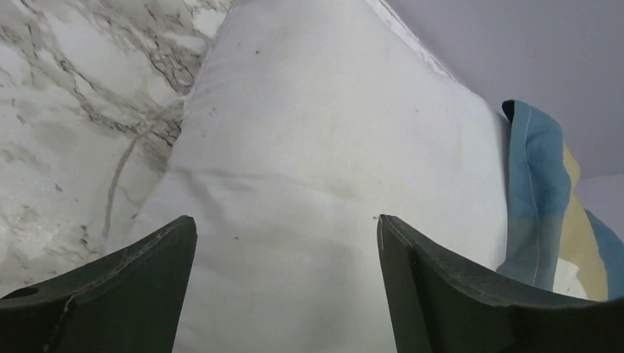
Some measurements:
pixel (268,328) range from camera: 6.5 inches
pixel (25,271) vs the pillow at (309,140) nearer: the pillow at (309,140)
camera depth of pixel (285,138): 7.3 inches
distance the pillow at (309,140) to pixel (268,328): 3.6 inches
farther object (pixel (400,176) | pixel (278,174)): pixel (400,176)
